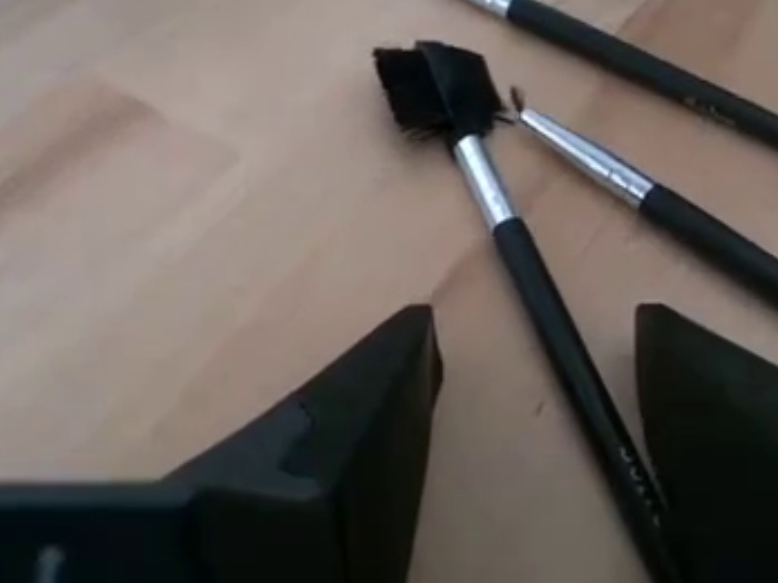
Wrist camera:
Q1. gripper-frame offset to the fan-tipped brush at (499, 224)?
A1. The fan-tipped brush at (499, 224) is 0.6 cm left, 1.6 cm up and 1.0 cm forward.

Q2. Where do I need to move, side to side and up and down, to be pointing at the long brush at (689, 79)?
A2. Needs 3.1 cm right and 3.3 cm up to point at the long brush at (689, 79).

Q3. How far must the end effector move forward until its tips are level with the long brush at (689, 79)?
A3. 4.1 cm ahead.

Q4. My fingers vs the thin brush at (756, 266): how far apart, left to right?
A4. 3.3 cm right, approximately.

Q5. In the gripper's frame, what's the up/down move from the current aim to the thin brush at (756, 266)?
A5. A correction of 1.1 cm up.

